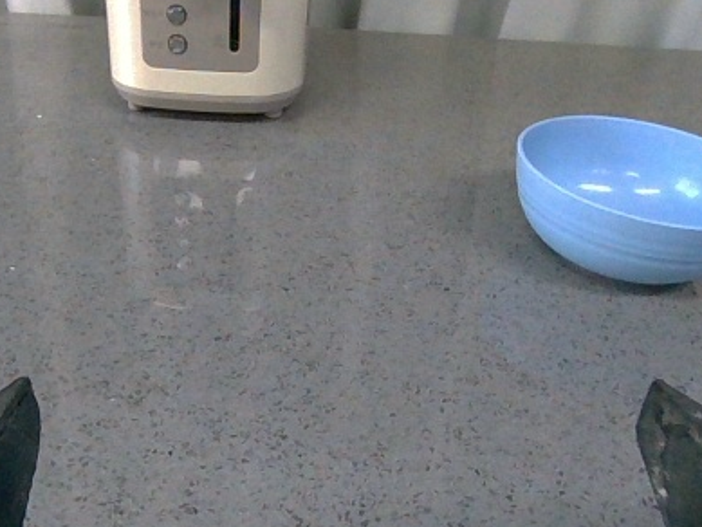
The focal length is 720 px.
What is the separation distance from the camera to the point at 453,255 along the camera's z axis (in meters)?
0.416

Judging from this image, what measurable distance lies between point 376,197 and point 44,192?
211 millimetres

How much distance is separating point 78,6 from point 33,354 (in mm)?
580

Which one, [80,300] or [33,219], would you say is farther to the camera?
[33,219]

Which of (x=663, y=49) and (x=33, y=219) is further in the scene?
(x=663, y=49)

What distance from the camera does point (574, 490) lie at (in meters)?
0.283

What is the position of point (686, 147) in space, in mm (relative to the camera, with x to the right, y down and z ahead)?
(197, -69, 450)

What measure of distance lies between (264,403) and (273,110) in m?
0.308

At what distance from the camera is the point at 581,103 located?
662 mm

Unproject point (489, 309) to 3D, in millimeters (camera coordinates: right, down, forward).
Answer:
(69, 23, 375)

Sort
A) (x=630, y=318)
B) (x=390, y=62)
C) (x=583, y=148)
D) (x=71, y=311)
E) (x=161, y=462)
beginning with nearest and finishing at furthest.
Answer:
(x=161, y=462) → (x=71, y=311) → (x=630, y=318) → (x=583, y=148) → (x=390, y=62)

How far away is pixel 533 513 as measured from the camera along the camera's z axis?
0.887ft

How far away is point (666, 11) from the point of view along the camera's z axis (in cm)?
82.0

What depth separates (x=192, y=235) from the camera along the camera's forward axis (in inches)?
16.06

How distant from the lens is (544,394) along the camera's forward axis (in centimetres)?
32.6

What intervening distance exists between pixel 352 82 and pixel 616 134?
271 millimetres

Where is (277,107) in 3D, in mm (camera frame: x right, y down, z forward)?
(-57, -119, 547)

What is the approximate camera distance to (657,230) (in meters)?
0.357

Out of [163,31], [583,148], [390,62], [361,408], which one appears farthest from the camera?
[390,62]

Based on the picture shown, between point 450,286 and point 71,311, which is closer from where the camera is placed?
point 71,311

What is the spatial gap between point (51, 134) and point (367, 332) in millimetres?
306

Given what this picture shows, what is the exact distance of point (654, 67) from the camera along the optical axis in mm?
774

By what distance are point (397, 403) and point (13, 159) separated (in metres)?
0.324
